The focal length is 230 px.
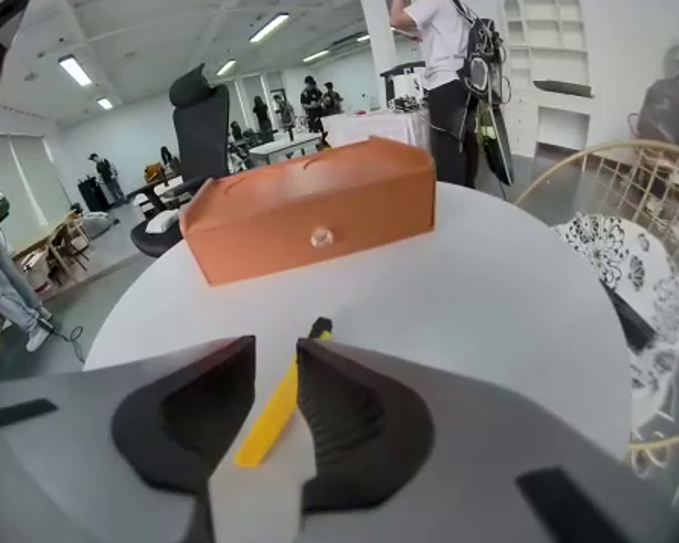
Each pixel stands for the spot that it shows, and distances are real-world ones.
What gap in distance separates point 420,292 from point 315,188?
12.0 centimetres

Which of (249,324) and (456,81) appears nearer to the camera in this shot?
(249,324)

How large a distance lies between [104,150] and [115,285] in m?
4.729

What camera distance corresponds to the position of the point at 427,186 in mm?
206

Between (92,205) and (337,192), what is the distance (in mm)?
6844

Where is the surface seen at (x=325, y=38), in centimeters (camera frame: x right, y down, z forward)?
(3.4, -533.6, 379.6)

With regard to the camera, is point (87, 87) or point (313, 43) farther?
point (313, 43)

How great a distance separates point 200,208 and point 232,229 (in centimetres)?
6.2

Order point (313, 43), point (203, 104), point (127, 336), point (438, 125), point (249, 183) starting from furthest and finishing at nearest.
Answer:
point (313, 43), point (438, 125), point (203, 104), point (249, 183), point (127, 336)

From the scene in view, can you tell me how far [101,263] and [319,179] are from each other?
317.6 centimetres

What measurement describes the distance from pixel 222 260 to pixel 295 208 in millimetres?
85

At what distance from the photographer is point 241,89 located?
3.780m

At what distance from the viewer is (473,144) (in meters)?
1.164

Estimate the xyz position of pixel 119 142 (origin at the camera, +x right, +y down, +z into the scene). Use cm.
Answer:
(-502.5, -291.6, 324.1)

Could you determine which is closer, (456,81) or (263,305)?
(263,305)

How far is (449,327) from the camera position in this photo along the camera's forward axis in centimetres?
15.3

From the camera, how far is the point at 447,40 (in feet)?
2.502

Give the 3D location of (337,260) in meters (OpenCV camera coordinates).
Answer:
(-0.001, -0.011, 0.220)

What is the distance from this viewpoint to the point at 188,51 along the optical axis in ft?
7.772

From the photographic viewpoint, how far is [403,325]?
159 millimetres

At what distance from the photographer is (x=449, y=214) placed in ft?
0.829

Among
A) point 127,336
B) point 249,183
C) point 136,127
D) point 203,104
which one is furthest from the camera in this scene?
point 136,127

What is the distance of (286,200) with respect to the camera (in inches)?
7.15
